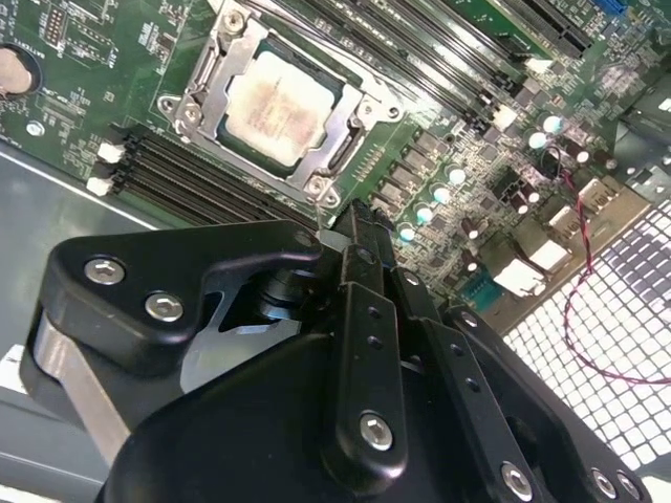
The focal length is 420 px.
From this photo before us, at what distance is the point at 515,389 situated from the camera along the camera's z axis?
98mm

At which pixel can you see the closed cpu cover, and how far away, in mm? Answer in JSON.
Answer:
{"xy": [196, 105], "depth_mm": 194}

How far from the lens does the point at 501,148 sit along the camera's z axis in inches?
8.28

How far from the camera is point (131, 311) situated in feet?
0.215

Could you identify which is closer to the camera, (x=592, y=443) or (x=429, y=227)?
(x=592, y=443)

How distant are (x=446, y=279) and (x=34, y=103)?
0.783 ft

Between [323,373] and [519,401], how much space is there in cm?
5.1

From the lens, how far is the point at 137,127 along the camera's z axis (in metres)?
0.204

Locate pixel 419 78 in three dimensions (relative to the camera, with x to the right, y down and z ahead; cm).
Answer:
(4.0, -7.9, 19.1)

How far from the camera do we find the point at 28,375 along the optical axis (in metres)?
0.077

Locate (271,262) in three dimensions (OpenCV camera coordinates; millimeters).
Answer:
(-15, 3, 98)

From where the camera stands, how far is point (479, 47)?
7.21 inches

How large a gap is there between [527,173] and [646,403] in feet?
0.386

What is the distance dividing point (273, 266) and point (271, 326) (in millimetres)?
18

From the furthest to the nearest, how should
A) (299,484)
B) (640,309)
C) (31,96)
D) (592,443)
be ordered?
1. (31,96)
2. (640,309)
3. (592,443)
4. (299,484)

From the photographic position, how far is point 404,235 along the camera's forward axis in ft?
0.751

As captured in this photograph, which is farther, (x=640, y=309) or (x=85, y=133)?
(x=85, y=133)

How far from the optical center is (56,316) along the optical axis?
2.64 inches
